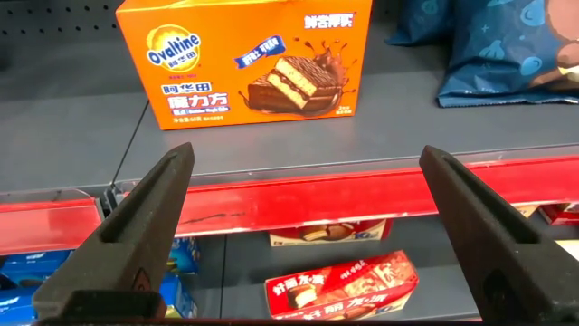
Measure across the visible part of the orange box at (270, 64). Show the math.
True size ≈ 17.0 cm
Edge pixels: (136, 64), (362, 64)
Size in the image = 362 - 136 = 226 px
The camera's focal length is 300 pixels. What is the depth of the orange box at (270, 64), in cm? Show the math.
Distance = focal length * true size / size in the image = 300 * 17.0 / 226 = 22.6 cm
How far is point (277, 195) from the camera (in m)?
0.22
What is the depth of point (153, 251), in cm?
8.3
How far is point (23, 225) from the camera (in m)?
0.22
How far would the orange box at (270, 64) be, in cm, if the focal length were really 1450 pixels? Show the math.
Distance = focal length * true size / size in the image = 1450 * 17.0 / 226 = 109.1 cm
